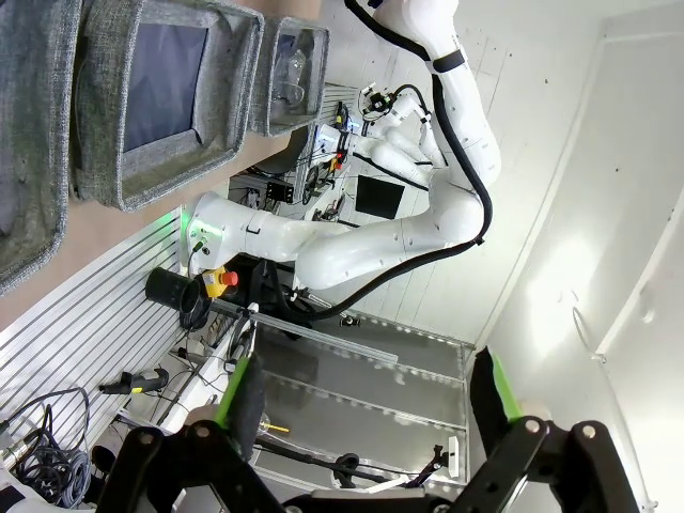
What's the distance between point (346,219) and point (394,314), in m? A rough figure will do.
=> Approximately 1.47 metres
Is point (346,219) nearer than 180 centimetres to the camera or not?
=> No
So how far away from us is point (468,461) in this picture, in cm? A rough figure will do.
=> Approximately 279 centimetres
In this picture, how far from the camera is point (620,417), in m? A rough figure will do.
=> Approximately 1.52 metres
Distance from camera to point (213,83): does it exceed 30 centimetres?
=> Yes
